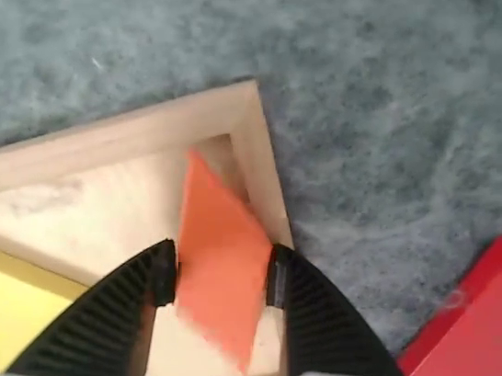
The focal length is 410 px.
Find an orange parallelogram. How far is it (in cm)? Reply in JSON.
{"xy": [213, 217], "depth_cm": 11.6}
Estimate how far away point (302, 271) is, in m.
0.110
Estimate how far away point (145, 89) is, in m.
0.109
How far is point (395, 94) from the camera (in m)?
0.108
